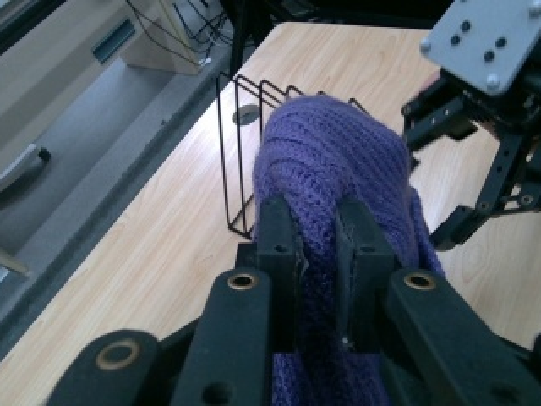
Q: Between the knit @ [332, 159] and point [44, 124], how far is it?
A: ~58.2 inches
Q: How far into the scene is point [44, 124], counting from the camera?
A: 51.5 inches, roughly.
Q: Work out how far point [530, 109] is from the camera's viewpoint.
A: Point [530, 109] sits about 8.0 inches away.
